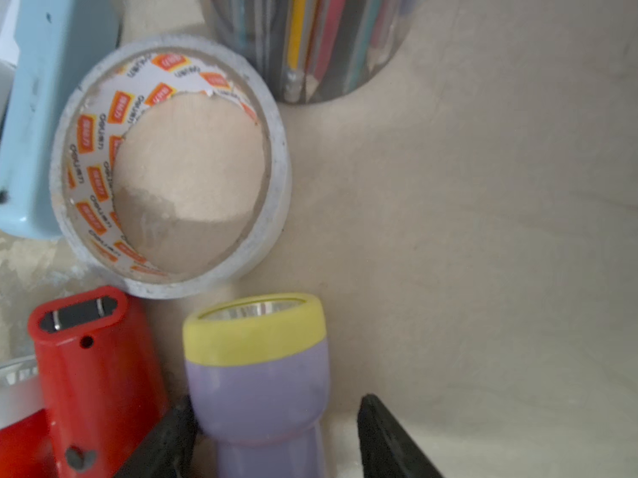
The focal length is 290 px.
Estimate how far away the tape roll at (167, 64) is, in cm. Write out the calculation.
Actual span ≈ 9.1 cm
Opposite edges: (142, 40), (193, 293)
Span in the image = √((193 - 142)² + (293 - 40)²) = 258 px
Depth = focal length × actual span / span in the image = 290 × 9.1 / 258 = 10.2 cm
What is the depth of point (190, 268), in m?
0.124
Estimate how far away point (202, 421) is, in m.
0.082
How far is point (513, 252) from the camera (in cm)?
10.8
